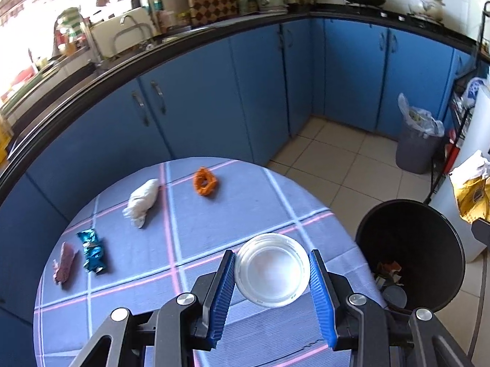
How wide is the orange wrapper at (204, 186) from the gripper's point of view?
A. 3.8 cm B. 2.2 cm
A
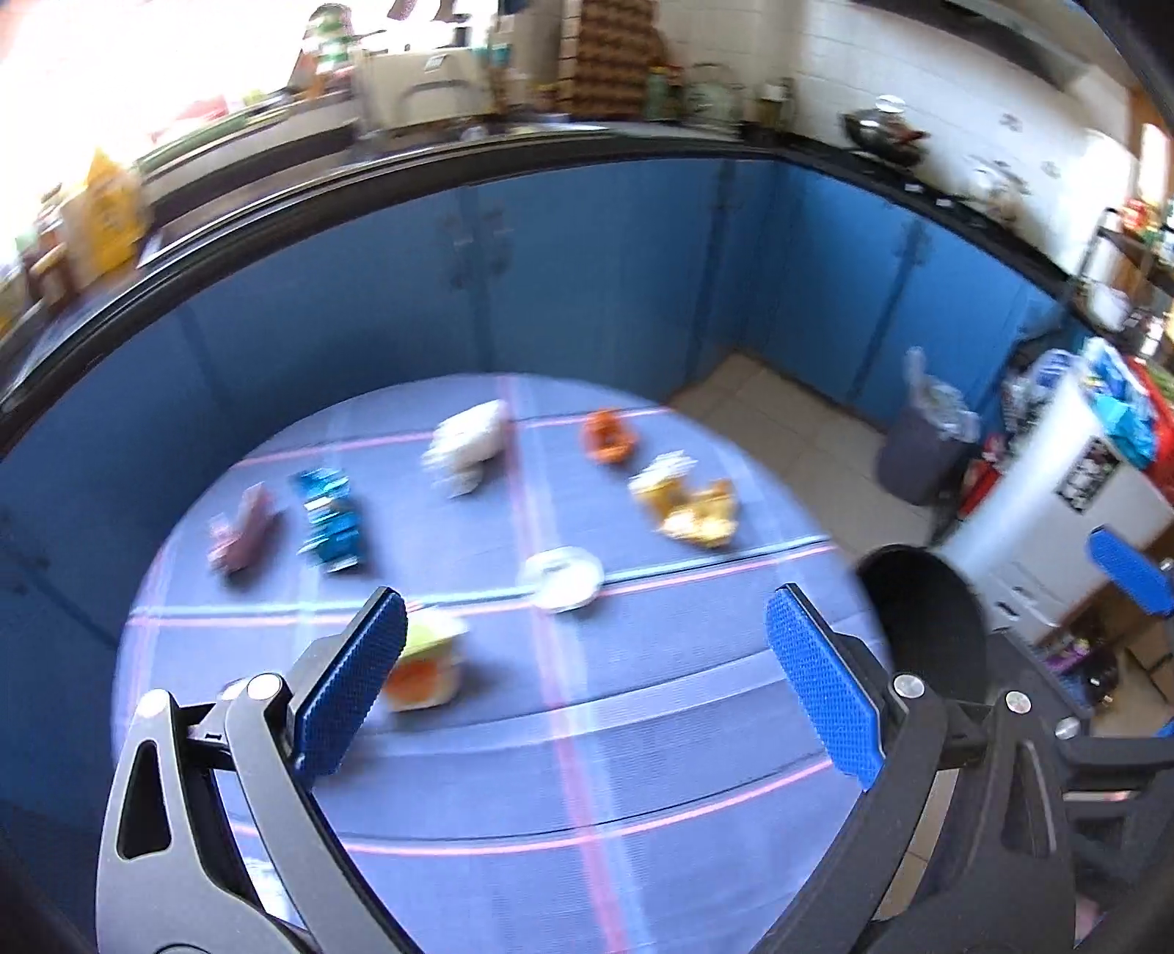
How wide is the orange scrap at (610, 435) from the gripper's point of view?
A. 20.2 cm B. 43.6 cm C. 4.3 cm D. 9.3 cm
C
